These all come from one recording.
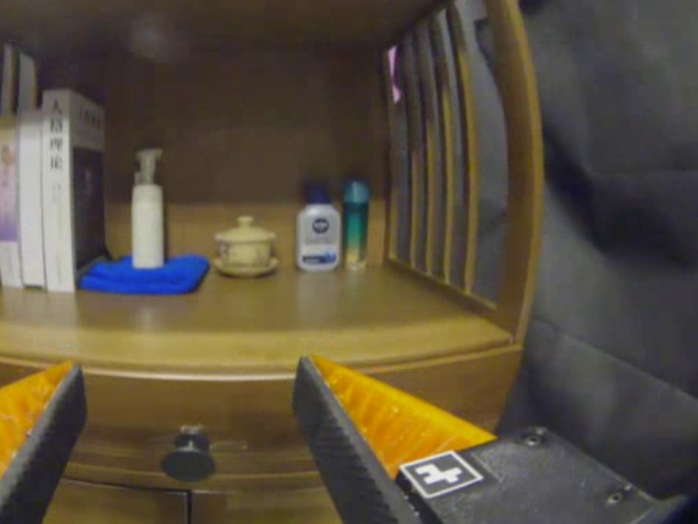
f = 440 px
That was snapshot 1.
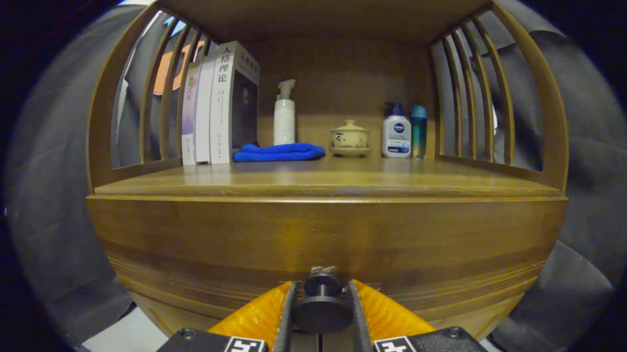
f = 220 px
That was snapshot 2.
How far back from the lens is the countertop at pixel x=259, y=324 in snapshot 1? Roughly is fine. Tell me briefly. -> It's roughly 407mm from the lens.
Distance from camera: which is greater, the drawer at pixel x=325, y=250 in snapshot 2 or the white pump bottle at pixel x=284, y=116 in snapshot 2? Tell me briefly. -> The white pump bottle, by depth.
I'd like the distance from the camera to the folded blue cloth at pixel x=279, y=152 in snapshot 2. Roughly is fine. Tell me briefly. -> Looks like 348mm.
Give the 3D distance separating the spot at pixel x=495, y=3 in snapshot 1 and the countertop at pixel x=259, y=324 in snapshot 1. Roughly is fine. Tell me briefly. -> Straight line: 412mm.
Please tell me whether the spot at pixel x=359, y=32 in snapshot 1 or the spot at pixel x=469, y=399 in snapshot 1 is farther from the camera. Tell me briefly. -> Farther: the spot at pixel x=359, y=32 in snapshot 1
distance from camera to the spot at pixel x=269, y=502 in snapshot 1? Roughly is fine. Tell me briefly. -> Roughly 324mm.
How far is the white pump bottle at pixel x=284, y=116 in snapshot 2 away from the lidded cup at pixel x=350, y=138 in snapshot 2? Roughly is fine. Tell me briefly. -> 146mm or so.
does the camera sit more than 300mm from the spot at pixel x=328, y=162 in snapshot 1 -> yep
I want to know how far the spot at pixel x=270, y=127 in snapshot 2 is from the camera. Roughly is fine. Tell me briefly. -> It's roughly 485mm from the lens.
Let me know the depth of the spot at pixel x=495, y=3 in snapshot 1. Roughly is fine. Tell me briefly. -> Roughly 331mm.
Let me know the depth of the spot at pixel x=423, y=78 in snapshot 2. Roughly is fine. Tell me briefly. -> About 433mm from the camera.
